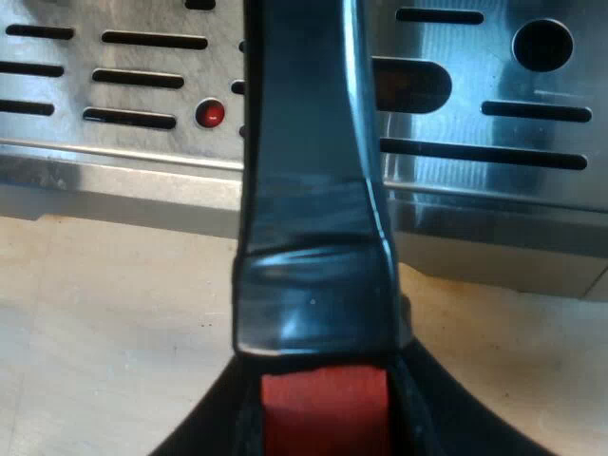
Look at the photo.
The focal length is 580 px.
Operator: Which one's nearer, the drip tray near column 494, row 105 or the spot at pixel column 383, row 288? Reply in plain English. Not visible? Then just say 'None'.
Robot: The spot at pixel column 383, row 288 is in front.
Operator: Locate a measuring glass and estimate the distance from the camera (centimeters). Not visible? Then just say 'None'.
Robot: None
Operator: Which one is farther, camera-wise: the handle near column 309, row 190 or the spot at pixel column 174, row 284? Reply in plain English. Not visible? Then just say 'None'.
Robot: The spot at pixel column 174, row 284, by depth.
